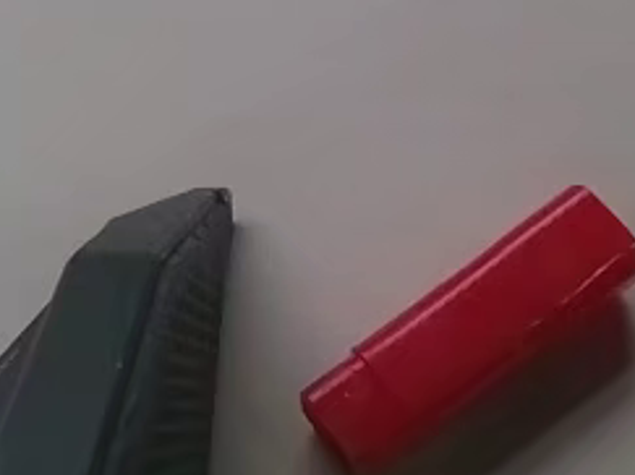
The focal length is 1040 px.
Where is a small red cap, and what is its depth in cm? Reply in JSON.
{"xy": [474, 324], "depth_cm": 8.9}
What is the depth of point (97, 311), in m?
0.072
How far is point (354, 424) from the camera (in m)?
0.086
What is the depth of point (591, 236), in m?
0.091
